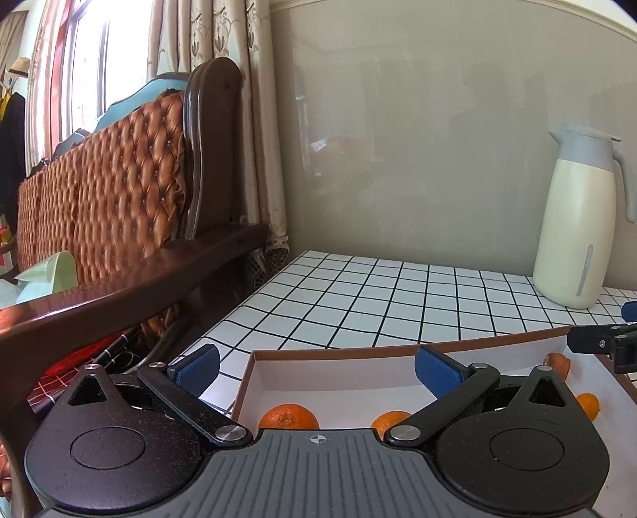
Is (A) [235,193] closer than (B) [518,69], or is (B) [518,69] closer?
(B) [518,69]

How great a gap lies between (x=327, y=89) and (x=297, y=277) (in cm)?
36.2

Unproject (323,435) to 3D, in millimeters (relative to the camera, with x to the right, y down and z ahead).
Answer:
(1, 36, 61)

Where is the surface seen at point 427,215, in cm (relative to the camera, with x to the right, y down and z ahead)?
(20.0, -10.9, 51.5)

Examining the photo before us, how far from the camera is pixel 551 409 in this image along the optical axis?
2.22 inches

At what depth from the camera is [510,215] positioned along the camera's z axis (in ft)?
1.473

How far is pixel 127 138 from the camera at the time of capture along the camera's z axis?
0.485 m

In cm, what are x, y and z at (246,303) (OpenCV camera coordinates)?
(-10.0, 4.0, 40.3)

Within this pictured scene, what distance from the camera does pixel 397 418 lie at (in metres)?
0.178

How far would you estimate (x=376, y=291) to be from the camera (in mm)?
426

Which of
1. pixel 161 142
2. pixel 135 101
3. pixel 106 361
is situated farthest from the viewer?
pixel 135 101

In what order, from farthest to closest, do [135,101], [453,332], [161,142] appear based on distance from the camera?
[135,101] → [161,142] → [453,332]

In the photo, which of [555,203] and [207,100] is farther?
[207,100]

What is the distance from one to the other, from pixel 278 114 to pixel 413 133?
0.274 metres

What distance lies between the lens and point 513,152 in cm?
40.7

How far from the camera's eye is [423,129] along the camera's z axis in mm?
460

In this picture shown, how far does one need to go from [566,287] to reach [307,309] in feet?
1.275

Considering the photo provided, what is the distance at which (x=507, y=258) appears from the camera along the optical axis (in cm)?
47.7

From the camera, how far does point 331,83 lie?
0.483m

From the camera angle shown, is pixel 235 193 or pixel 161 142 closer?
pixel 161 142

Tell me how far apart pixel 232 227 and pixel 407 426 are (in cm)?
49.5

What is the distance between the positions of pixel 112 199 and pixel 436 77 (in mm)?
685

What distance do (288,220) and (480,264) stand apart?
0.403 m
